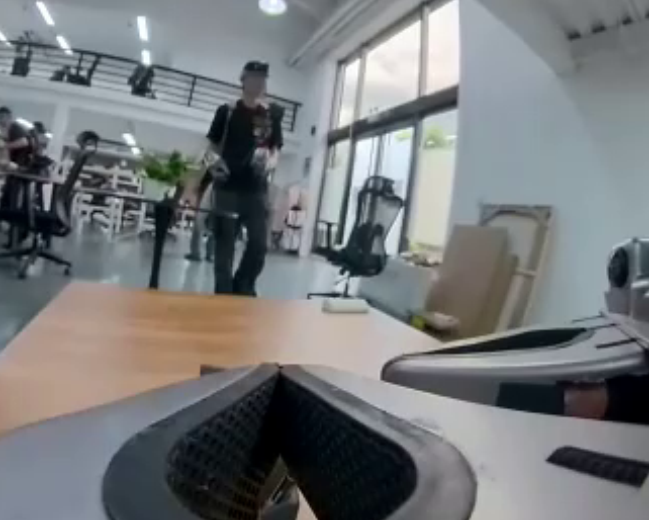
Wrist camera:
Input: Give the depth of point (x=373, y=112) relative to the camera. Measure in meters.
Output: 4.7m
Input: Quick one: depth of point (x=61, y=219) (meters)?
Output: 1.7m
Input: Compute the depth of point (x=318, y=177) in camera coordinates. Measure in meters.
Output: 5.7m
